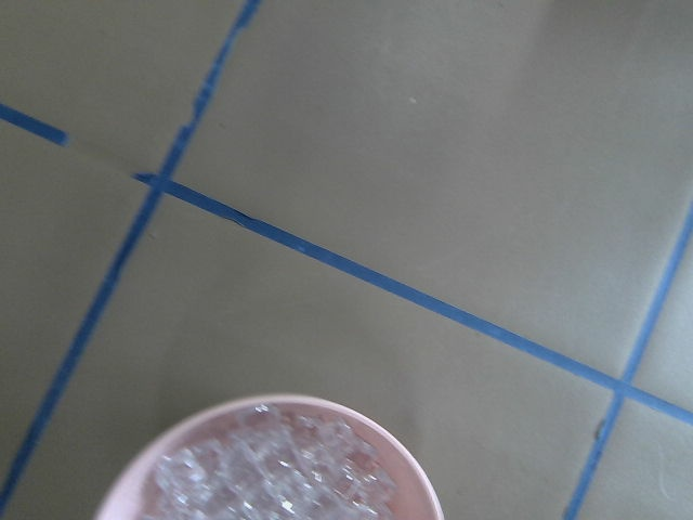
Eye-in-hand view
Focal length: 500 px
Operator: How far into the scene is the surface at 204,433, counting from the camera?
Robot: 0.324 metres
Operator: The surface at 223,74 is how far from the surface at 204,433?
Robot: 0.254 metres
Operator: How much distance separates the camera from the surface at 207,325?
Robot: 0.367 metres
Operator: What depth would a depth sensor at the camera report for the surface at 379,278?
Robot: 0.385 metres
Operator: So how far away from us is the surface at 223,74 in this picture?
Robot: 0.371 metres
